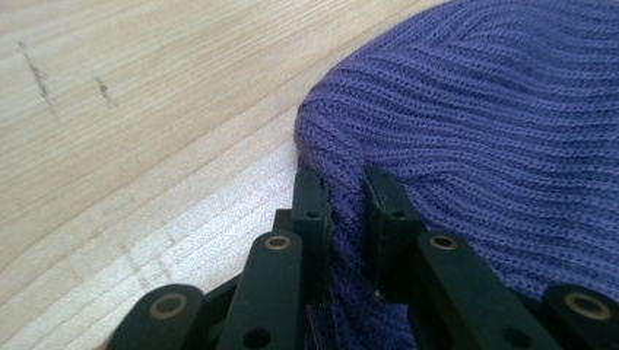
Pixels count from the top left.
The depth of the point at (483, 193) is 108 mm.
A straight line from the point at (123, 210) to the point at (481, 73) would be 143 mm long.
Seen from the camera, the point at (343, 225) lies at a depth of 92 mm.
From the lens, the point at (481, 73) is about 117 mm away.
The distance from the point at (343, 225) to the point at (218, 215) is 52 mm.
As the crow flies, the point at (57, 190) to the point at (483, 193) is 156 mm.
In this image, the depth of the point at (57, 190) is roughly 119 mm.
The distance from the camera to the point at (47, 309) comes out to 109 mm.
